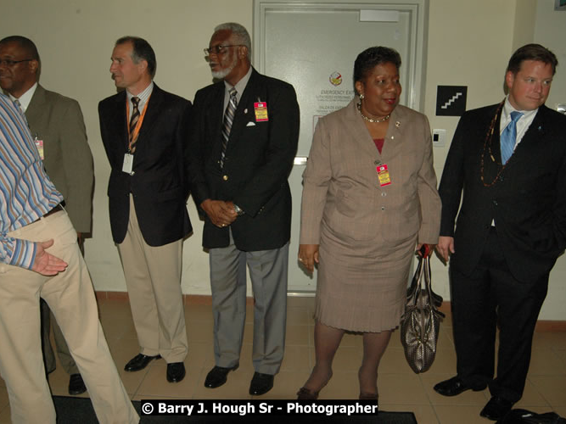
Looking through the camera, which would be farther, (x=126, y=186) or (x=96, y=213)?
(x=96, y=213)

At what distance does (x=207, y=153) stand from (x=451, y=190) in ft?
4.54

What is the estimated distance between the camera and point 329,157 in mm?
2363

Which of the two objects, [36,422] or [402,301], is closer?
[36,422]

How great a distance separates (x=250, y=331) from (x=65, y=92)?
2.43m

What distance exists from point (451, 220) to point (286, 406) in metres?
1.37

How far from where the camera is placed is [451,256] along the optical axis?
2623 millimetres

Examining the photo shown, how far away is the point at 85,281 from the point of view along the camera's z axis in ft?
6.44

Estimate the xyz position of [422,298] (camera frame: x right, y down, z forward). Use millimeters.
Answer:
(744, 465, 2460)

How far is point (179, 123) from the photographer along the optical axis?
2689 mm

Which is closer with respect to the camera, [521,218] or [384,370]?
[521,218]

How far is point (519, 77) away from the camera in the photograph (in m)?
2.22

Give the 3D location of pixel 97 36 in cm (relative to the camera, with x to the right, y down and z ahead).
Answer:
(-147, -138, 362)

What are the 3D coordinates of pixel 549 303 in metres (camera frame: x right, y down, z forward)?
(2.06, 0.70, 3.56)

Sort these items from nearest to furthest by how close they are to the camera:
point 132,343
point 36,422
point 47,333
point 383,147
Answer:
1. point 36,422
2. point 383,147
3. point 47,333
4. point 132,343

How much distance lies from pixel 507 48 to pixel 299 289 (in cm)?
257

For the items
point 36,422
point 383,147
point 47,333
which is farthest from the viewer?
point 47,333

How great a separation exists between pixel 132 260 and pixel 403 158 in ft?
5.58

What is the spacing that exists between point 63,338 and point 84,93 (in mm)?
2028

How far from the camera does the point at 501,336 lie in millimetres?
2508

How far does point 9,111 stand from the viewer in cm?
172

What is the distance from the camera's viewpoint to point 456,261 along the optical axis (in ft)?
8.29

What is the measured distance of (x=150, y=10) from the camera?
3.57m
